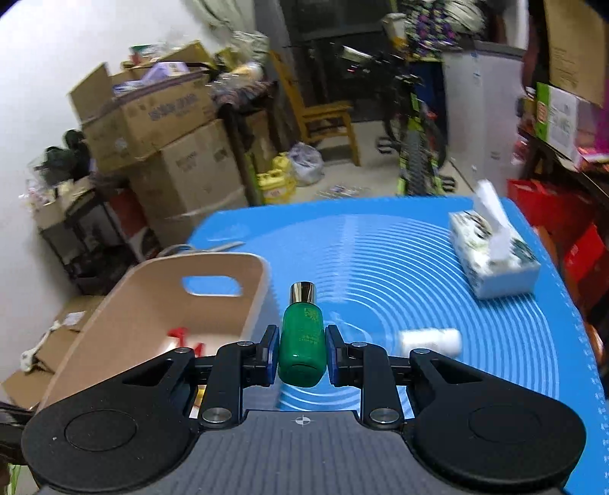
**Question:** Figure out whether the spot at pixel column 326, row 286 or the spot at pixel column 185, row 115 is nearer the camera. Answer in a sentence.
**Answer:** Between the spot at pixel column 185, row 115 and the spot at pixel column 326, row 286, the one more in the foreground is the spot at pixel column 326, row 286.

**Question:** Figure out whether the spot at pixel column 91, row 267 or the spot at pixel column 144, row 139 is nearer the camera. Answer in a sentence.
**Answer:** Between the spot at pixel column 144, row 139 and the spot at pixel column 91, row 267, the one more in the foreground is the spot at pixel column 144, row 139.

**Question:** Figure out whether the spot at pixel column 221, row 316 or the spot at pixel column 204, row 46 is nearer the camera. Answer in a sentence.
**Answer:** Between the spot at pixel column 204, row 46 and the spot at pixel column 221, row 316, the one more in the foreground is the spot at pixel column 221, row 316.

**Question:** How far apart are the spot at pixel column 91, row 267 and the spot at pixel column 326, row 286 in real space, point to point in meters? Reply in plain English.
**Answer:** Straight-line distance, the spot at pixel column 91, row 267 to the spot at pixel column 326, row 286: 1.067 meters.

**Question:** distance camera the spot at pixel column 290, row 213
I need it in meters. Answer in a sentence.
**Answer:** From the viewpoint of this photo, the spot at pixel column 290, row 213 is 0.582 meters away.

